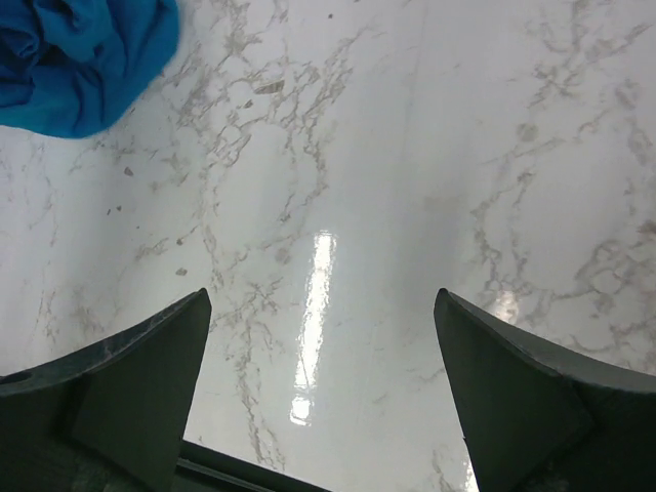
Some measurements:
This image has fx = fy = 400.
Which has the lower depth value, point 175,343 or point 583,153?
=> point 175,343
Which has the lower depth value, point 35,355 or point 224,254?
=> point 224,254
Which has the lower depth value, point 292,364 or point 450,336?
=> point 450,336
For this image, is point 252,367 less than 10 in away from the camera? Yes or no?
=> no
